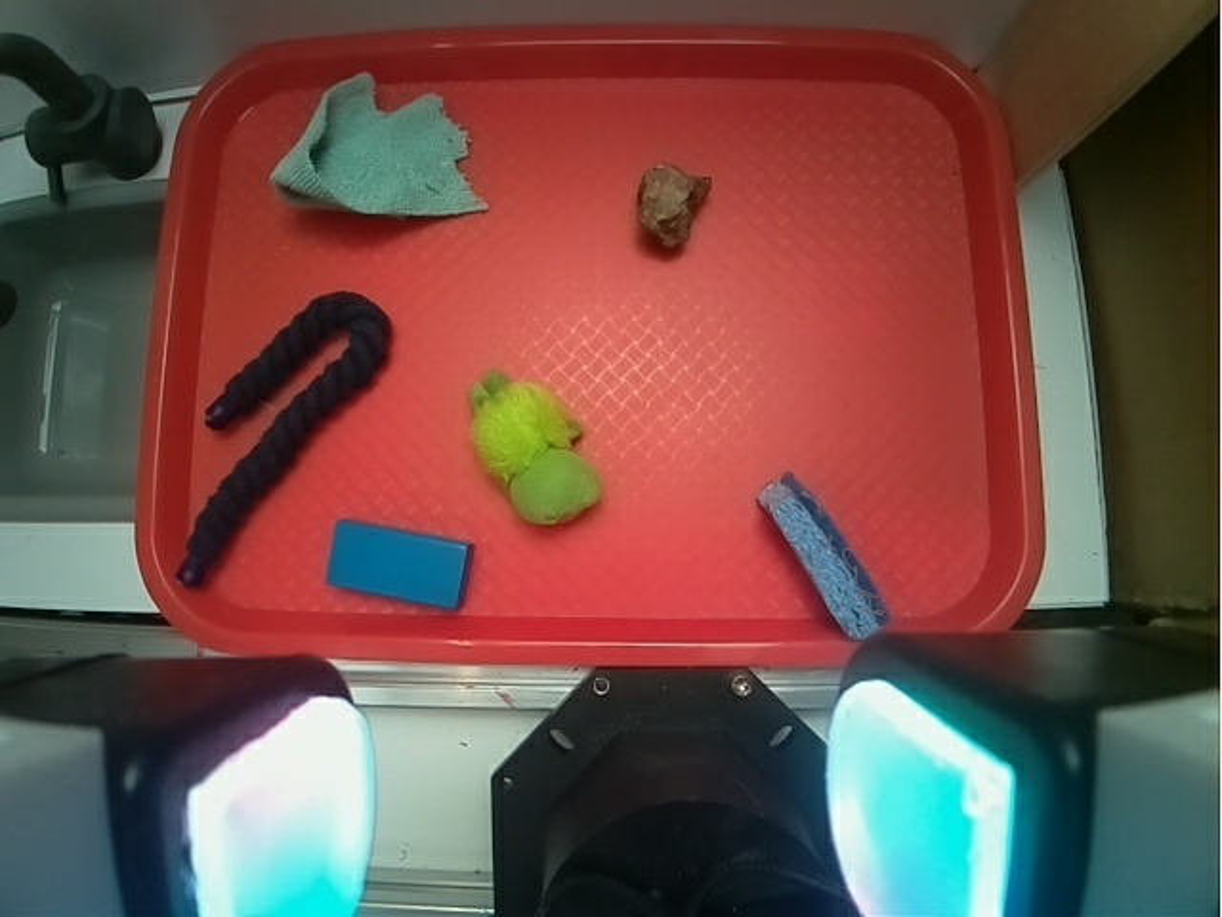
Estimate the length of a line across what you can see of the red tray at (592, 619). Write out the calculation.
Actual size ≈ 43.0 cm
Edge pixels: (151, 346), (1030, 346)
Size in the image = 1030 − 151 = 879 px
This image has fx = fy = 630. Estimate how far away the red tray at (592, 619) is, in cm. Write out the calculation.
Depth = focal length × actual size ÷ size in the image = 630 × 43.0 ÷ 879 = 30.8 cm
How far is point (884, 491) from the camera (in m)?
0.298
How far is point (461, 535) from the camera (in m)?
0.301
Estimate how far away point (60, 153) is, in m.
0.314
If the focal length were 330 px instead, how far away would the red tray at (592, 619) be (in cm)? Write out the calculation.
Depth = focal length × actual size ÷ size in the image = 330 × 43.0 ÷ 879 = 16.1 cm
